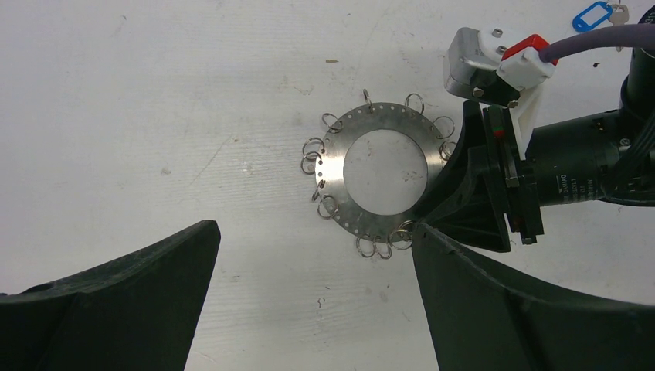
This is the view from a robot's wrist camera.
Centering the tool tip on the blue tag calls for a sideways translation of 11.4 inches to the right.
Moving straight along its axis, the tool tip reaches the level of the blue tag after 11.7 inches.
